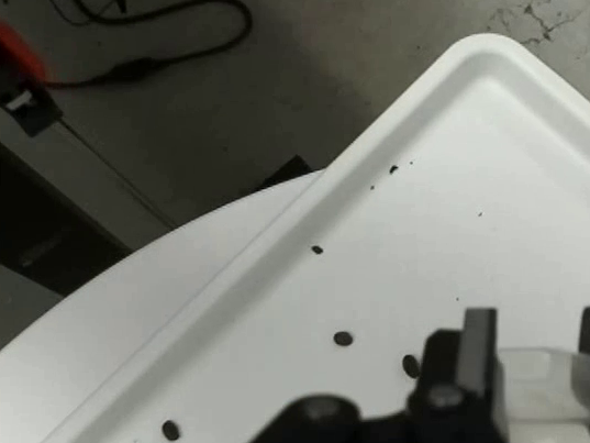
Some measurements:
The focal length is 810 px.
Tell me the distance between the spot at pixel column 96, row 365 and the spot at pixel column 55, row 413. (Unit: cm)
3.4

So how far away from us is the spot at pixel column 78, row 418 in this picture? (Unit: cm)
43.5

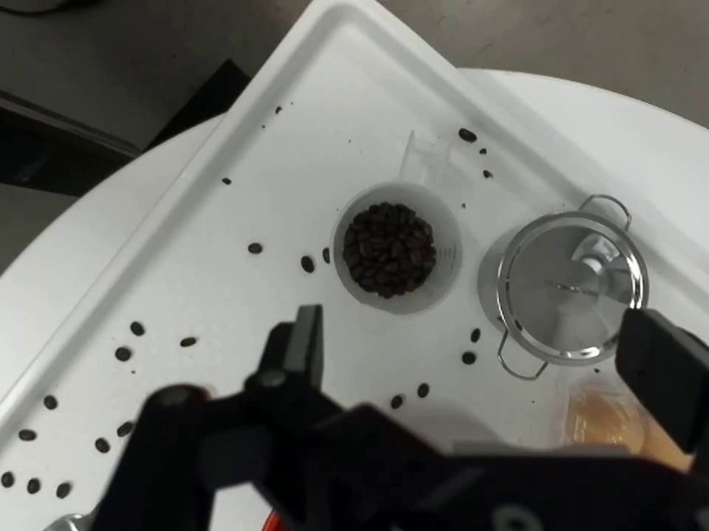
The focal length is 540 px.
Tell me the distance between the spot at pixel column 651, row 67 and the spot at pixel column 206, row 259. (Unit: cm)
117.9

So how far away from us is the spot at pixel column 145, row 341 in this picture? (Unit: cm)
41.7

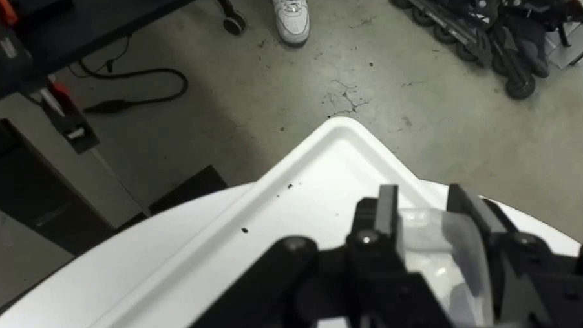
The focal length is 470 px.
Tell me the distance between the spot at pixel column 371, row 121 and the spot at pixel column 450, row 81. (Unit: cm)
30.9

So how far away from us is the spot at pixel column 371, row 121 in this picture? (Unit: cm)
142.0

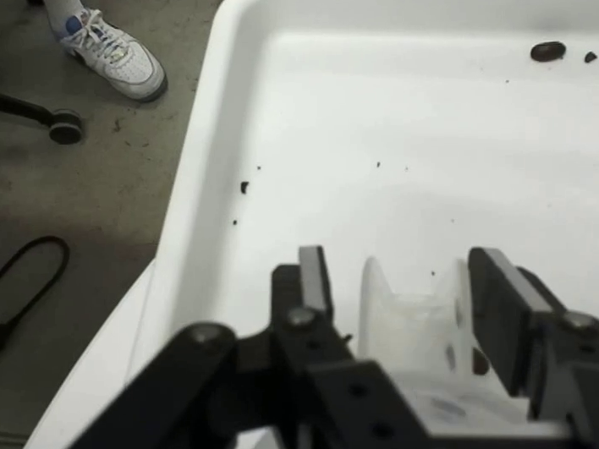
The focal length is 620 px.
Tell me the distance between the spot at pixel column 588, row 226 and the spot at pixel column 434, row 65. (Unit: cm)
9.8

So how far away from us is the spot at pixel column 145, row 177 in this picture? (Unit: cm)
119.7

